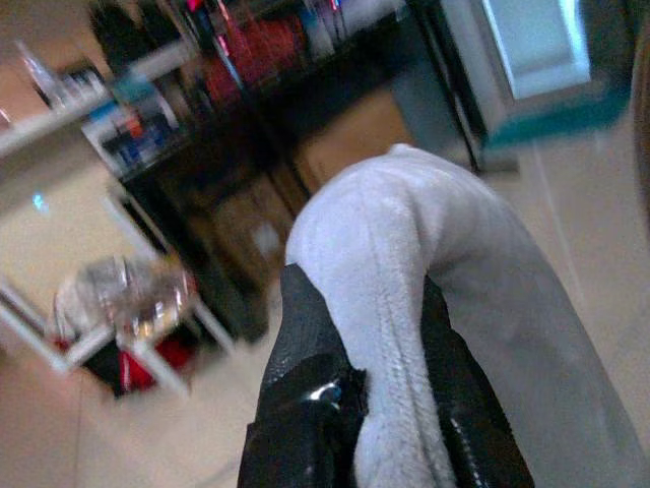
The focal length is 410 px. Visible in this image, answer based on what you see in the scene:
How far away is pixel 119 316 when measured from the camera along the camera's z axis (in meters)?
1.15

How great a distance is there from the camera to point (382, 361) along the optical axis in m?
0.06

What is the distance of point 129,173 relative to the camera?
1101mm

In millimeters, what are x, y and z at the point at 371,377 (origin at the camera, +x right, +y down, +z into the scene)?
(7, 20, 61)

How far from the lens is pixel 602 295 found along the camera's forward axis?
3.143ft

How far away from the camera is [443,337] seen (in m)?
0.06

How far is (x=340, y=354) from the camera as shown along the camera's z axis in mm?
64

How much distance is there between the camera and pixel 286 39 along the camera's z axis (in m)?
1.09

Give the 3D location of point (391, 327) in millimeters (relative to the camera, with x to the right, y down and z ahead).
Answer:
(10, 13, 62)

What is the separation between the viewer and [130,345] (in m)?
1.16

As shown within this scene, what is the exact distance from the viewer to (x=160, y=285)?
1.16 meters

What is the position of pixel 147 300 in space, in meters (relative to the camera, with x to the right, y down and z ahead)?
(-0.495, 0.164, 1.152)
